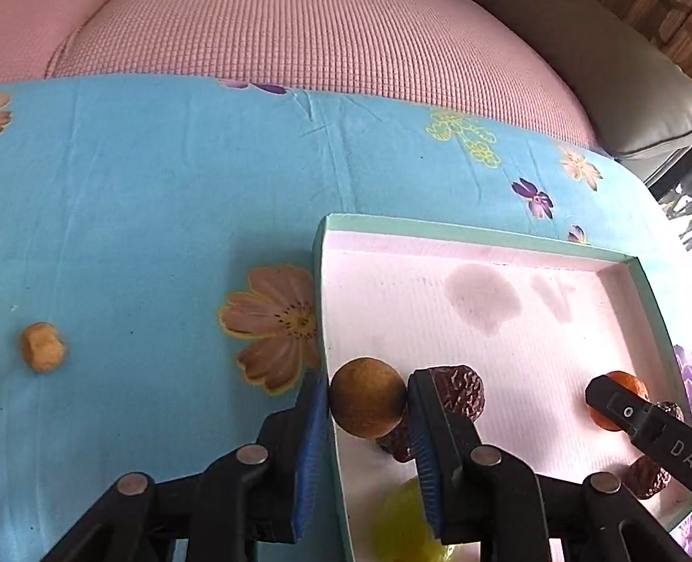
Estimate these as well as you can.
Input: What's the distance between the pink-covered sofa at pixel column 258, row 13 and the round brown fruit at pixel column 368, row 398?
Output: Somewhere around 16.8 inches.
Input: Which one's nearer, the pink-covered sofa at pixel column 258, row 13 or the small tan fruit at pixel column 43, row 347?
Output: The small tan fruit sits closer.
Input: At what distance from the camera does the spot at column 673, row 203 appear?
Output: Roughly 41.0 inches from the viewpoint.
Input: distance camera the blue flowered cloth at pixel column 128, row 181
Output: I'd say 8.5 inches.
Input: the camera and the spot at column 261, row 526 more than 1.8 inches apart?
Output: Yes
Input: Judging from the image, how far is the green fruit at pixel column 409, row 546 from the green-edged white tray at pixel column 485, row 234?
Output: About 7.3 inches, straight-line.
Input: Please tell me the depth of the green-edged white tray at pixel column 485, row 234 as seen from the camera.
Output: That's 9.5 inches.
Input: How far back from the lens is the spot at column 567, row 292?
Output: Approximately 11.0 inches.
